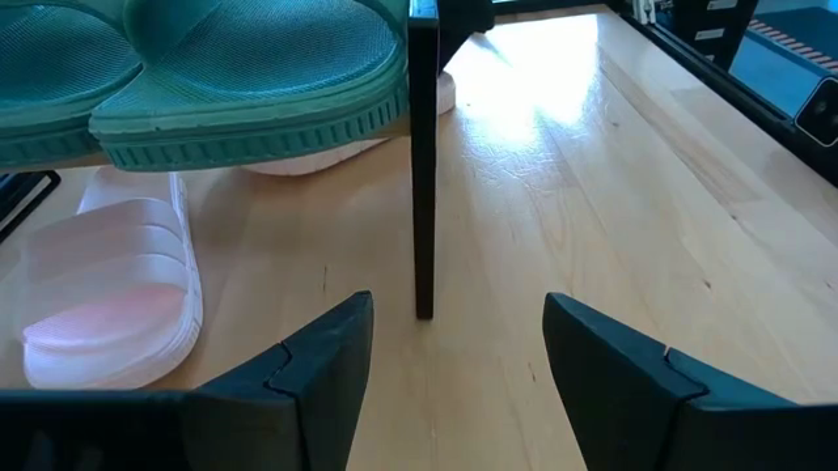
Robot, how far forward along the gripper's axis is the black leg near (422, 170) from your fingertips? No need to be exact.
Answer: 10 cm
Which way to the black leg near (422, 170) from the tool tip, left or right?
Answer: left
